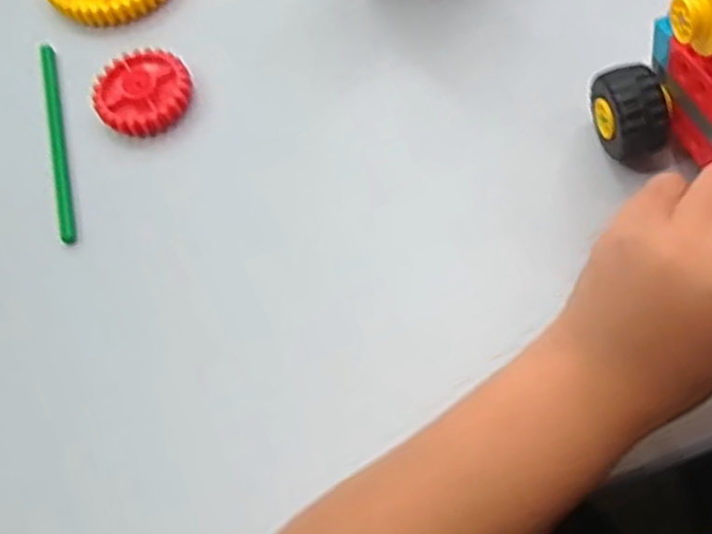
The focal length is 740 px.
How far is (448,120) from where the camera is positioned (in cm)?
39.4

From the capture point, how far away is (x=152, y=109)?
397mm

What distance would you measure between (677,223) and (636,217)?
1.5 centimetres

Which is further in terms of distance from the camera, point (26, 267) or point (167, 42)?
point (167, 42)

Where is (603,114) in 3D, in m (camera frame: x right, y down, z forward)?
(0.119, -0.074, 0.344)

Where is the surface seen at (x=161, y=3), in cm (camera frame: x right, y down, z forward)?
(-11.2, -15.3, 43.6)

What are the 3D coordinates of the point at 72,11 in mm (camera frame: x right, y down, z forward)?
(-159, -145, 432)

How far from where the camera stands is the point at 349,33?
41.8 cm

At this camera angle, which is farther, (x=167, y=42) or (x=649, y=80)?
(x=167, y=42)

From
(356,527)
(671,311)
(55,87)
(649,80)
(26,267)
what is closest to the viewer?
(671,311)

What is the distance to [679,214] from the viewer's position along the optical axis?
0.802 feet

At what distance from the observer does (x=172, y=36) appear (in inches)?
16.77

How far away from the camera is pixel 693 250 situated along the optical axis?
23.3 centimetres

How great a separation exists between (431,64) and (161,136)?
0.491 feet

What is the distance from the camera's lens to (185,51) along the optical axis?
0.42 meters

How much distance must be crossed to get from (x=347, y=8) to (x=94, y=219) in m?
0.18

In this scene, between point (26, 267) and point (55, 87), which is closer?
point (26, 267)

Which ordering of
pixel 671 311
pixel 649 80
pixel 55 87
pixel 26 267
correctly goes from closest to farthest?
pixel 671 311 → pixel 649 80 → pixel 26 267 → pixel 55 87

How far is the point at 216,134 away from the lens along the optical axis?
40.8cm

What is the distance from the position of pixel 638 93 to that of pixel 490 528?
0.20 metres

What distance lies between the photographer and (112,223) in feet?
1.29

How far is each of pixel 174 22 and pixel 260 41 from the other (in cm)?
5.2
